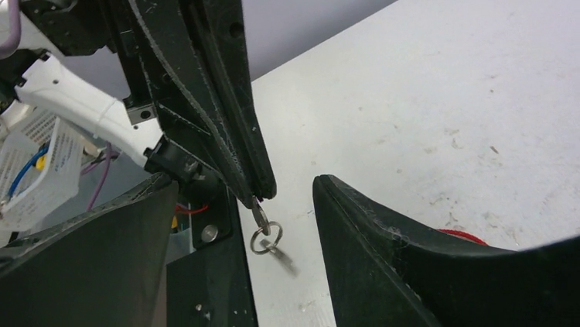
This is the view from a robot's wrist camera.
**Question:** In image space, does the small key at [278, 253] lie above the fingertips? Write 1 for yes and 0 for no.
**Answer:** 0

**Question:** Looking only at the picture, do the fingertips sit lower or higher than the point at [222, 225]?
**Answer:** higher

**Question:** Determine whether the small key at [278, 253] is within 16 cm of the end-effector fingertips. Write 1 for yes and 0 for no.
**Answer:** 0

